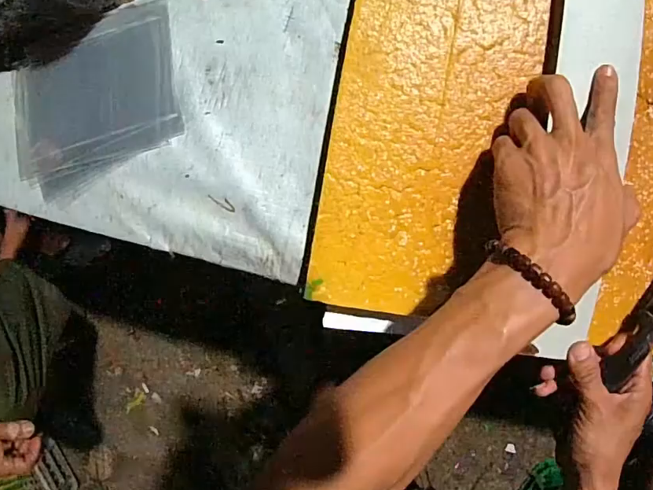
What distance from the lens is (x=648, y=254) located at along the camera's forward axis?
334mm

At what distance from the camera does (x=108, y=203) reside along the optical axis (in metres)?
0.365

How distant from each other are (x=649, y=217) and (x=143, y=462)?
1.212 meters

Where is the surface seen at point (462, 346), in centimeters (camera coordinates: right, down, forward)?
(7.0, 5.2, 24.0)

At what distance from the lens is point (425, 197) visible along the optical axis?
337 mm

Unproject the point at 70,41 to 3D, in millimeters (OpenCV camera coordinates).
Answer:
(-223, -176, 346)

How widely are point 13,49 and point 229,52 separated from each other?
8.44 inches

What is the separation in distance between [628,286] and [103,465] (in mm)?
1258

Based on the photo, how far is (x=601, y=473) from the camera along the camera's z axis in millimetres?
292

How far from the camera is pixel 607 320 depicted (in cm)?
34.5

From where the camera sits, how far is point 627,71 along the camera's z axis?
0.289m

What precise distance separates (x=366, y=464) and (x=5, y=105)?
0.415 m

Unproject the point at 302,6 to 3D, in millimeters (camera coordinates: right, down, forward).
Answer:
(-24, -185, 343)

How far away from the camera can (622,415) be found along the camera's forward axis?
0.976ft

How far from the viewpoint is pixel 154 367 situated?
1066 mm

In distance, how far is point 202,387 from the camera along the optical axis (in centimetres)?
107.8
